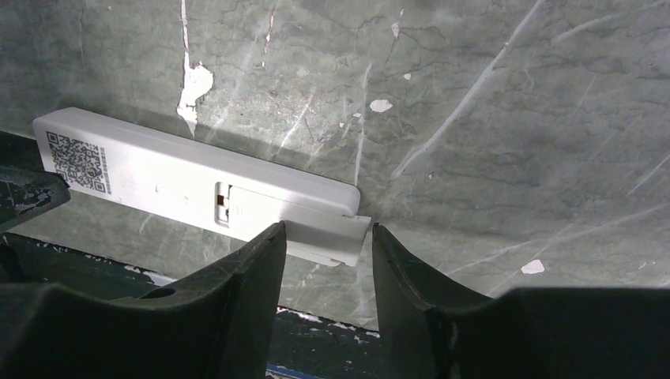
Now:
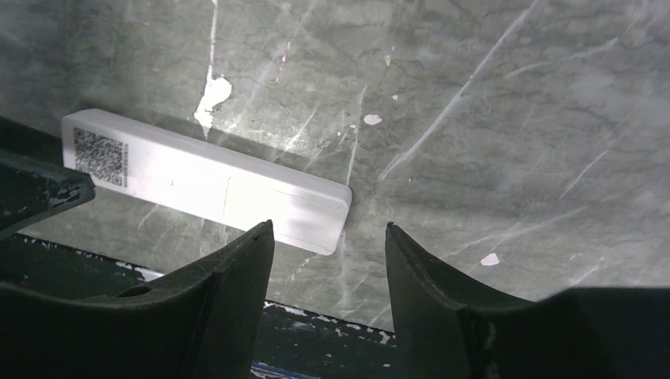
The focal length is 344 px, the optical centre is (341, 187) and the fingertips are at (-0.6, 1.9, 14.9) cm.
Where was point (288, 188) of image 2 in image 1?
[283, 193]
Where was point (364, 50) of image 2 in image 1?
[365, 18]
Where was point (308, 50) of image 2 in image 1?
[295, 25]
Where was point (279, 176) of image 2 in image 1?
[272, 179]
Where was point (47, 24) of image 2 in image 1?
[10, 18]
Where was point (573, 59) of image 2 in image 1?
[657, 6]
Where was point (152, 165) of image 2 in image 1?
[132, 170]
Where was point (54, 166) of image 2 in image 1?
[15, 169]
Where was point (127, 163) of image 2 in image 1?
[107, 169]
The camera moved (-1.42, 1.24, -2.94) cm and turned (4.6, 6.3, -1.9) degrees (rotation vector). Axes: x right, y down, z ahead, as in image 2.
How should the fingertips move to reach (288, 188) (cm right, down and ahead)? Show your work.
Match in image 1: (283, 193)
Lens distortion: small
Corrected for the turn = (283, 193) rotated by (-4.6, -6.3, 1.9) degrees = (242, 219)
Shift in x = 242 - 288 = -46 px
Pixels from centre = 242 - 341 = -99 px
Depth = (focal length · move right - pixels from centre · move ahead) / shift = (344 · (-1.42) - (-99) · (-2.94)) / (-46) = (-488.48 - 291.06) / (-46) = -779.54 / (-46) = 16.9 cm
Right of the camera = (x - centre x) · depth / focal length = (288 - 341) · 16.9 / 344 = -2.6 cm
Down from the camera = (y - centre y) · depth / focal length = (188 - 187) · 16.9 / 344 = 0.0 cm
Offset = (right, down, depth) - fingertips = (-2.6, 0.0, 16.9) - (-0.6, 1.9, 14.9) = (-2.0, -1.9, 2.0) cm
Would the fingertips close on that exact spot? no
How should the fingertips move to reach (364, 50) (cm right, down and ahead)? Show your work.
Match in image 1: (365, 18)
Lens distortion: small
Corrected for the turn = (365, 18) rotated by (-4.6, -6.3, 1.9) degrees = (332, 52)
Shift in x = 332 - 364 = -32 px
Pixels from centre = 332 - 341 = -9 px
Depth = (focal length · move right - pixels from centre · move ahead) / shift = (344 · (-1.42) - (-9) · (-2.94)) / (-32) = (-488.48 - 26.46) / (-32) = -514.94 / (-32) = 16.1 cm
Right of the camera = (x - centre x) · depth / focal length = (364 - 341) · 16.1 / 344 = 1.1 cm
Down from the camera = (y - centre y) · depth / focal length = (50 - 187) · 16.1 / 344 = -6.4 cm
Offset = (right, down, depth) - fingertips = (1.1, -6.4, 16.1) - (-0.6, 1.9, 14.9) = (1.7, -8.3, 1.2) cm
Would the fingertips close on that exact spot? no
